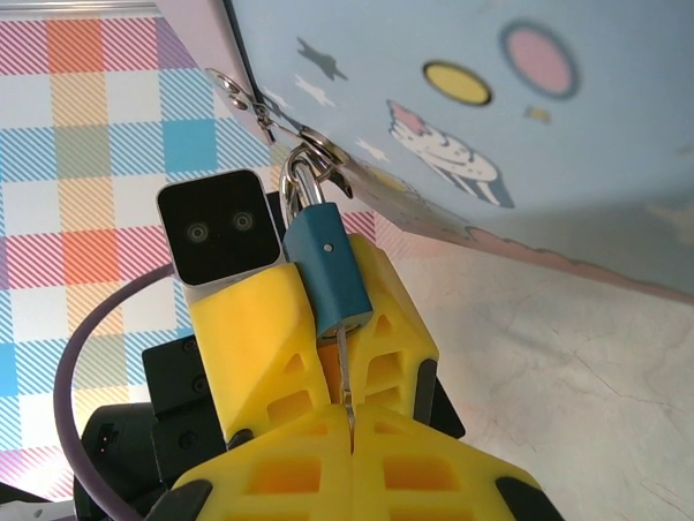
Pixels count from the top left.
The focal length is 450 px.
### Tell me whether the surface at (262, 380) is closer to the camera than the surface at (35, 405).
yep

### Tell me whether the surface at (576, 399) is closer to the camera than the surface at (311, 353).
nope

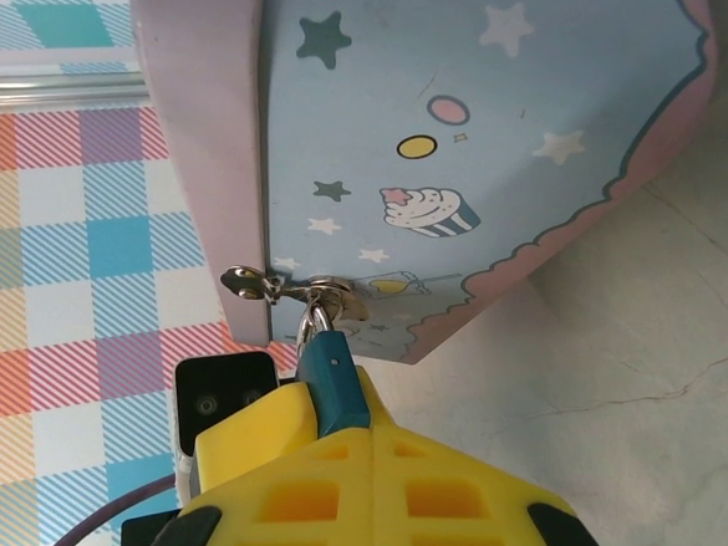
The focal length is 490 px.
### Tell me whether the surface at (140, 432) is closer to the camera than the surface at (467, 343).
nope

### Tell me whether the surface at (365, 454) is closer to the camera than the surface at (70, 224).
yep

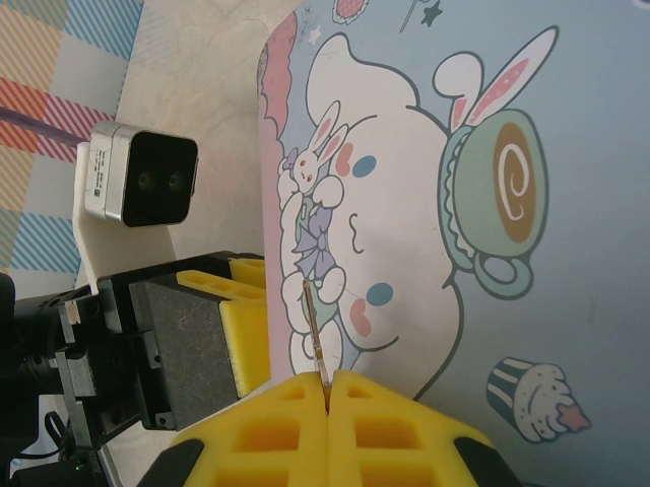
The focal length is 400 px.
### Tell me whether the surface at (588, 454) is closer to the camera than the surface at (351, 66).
yep

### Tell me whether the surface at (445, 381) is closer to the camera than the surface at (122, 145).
yep

